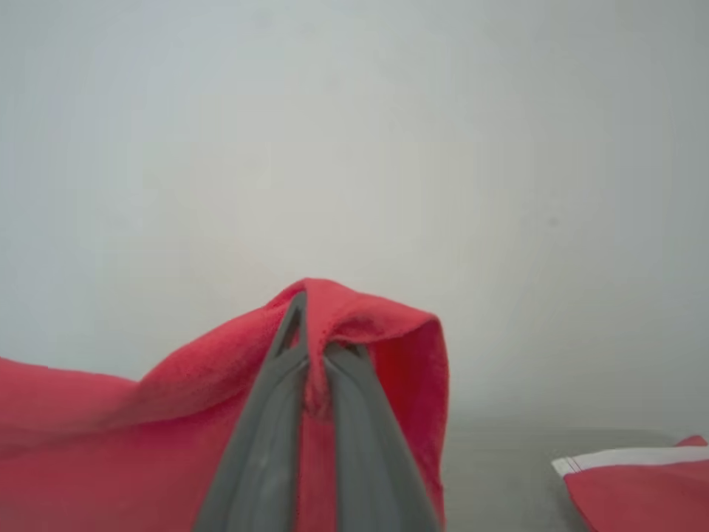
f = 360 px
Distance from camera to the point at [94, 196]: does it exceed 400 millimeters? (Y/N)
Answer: Y
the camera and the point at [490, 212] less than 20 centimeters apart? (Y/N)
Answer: N
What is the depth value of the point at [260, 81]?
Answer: 46.9 centimeters
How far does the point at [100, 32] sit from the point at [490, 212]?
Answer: 55.9 centimeters
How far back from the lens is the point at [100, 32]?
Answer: 46.8 centimeters
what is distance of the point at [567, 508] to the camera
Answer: 28.8 centimeters
